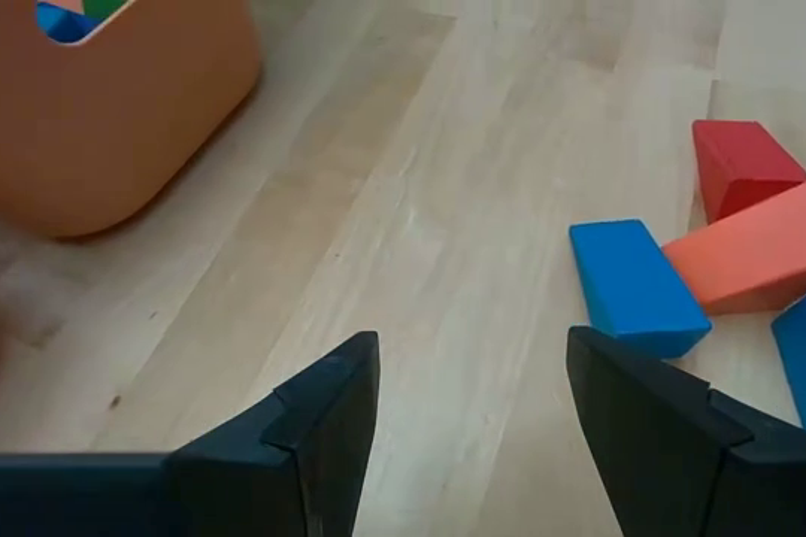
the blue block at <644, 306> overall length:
0.060 m
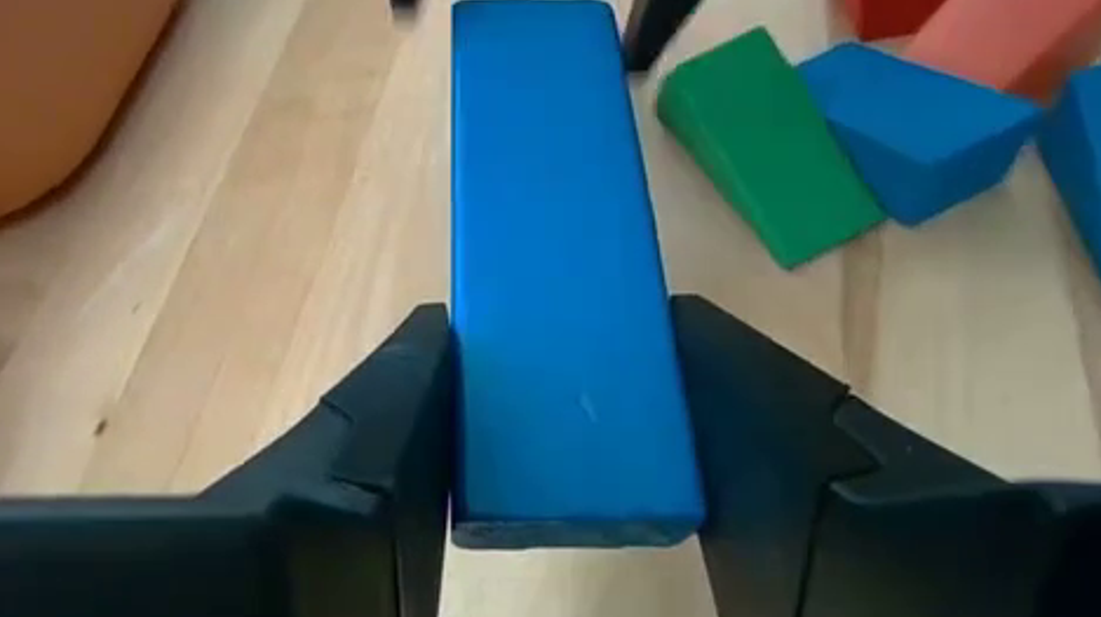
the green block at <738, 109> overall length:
0.060 m
